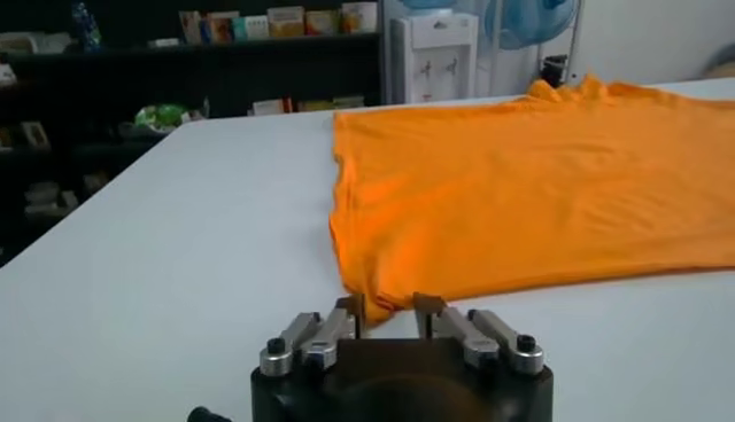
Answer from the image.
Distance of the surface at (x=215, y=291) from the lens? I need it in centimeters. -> 26cm
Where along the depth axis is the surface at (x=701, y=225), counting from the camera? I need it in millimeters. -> 290mm
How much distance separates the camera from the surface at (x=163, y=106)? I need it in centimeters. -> 162cm
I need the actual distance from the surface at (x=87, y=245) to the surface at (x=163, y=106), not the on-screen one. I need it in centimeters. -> 154cm
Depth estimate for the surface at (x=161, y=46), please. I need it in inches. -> 60in
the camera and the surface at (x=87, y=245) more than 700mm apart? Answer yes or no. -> no
